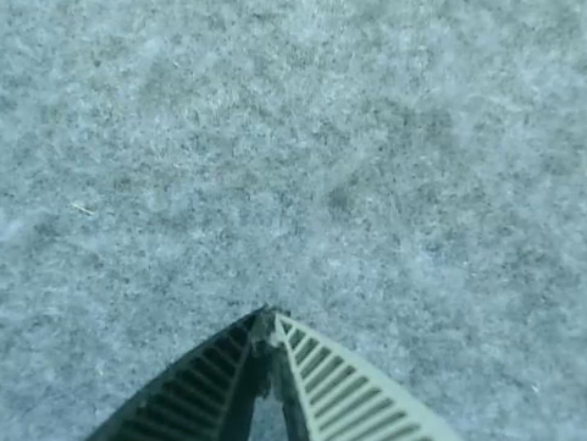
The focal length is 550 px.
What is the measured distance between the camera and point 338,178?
0.467 feet

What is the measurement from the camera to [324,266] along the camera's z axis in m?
0.140

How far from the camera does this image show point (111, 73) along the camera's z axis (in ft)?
0.493

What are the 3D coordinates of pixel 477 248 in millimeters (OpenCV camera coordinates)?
(46, 7, 138)

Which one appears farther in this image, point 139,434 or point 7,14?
point 7,14

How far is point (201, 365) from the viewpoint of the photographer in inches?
4.30

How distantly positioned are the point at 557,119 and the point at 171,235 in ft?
0.338

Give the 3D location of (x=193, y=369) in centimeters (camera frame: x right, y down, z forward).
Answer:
(-2.0, 2.9, 10.7)

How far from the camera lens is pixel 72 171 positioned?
14.7cm

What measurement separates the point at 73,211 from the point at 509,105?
116mm

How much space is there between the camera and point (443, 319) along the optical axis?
136 mm

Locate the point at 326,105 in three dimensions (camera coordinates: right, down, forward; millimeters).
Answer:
(9, -30, 145)

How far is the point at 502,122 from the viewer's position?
14.1cm

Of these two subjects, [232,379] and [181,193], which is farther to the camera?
[181,193]

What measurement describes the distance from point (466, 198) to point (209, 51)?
7.8cm

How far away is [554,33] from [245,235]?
9.5 cm

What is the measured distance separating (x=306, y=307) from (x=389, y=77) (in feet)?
0.208

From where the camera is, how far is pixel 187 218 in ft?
0.471

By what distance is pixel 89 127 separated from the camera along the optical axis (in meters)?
0.149

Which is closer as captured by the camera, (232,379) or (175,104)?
(232,379)
